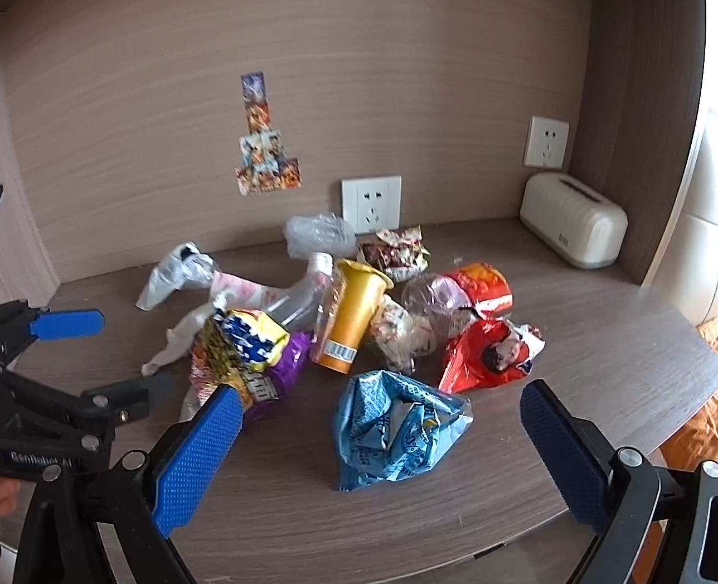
closer to camera (the wooden desk at [493, 456] vs the yellow cup at [351, 312])	the wooden desk
more distant: the spot at pixel [372, 190] or the yellow-purple snack bag at [248, 351]	the spot at pixel [372, 190]
the crumpled blue wrapper at [397, 429] distance from viewpoint	192 mm
